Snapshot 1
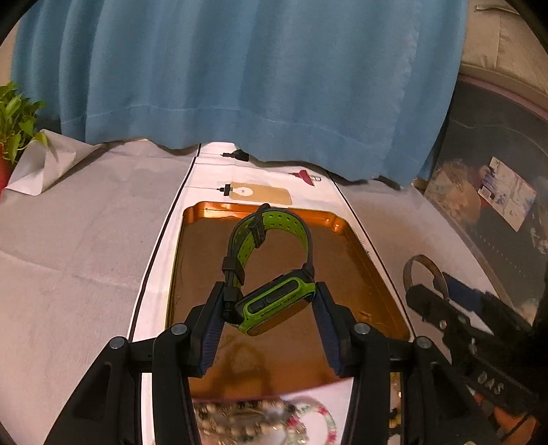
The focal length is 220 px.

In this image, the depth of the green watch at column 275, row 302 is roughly 94 millimetres.
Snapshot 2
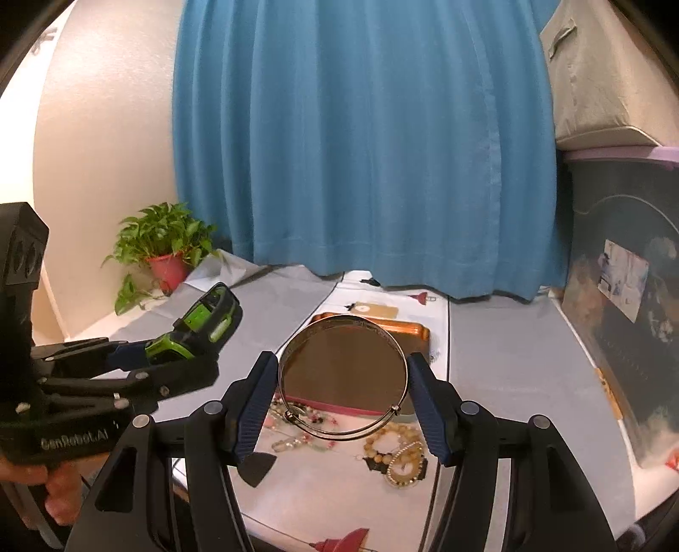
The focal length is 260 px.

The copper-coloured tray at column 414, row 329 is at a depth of 533 millimetres.
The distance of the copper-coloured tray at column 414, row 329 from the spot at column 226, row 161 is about 749 millimetres.
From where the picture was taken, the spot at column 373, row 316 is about 608 millimetres away.
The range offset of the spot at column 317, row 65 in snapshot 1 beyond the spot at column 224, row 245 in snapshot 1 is 69 millimetres.
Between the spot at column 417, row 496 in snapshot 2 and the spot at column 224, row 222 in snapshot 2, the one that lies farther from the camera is the spot at column 224, row 222 in snapshot 2.
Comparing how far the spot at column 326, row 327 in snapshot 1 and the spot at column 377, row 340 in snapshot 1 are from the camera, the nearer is the spot at column 377, row 340 in snapshot 1.
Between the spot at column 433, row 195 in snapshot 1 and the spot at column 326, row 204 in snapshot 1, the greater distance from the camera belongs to the spot at column 433, row 195 in snapshot 1.
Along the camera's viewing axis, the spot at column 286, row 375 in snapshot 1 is 162 millimetres out.
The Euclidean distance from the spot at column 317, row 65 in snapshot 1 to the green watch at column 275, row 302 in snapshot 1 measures 440 millimetres.
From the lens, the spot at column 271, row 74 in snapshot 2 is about 583 millimetres away.
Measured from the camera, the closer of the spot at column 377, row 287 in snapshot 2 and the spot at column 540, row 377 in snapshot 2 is the spot at column 540, row 377 in snapshot 2.
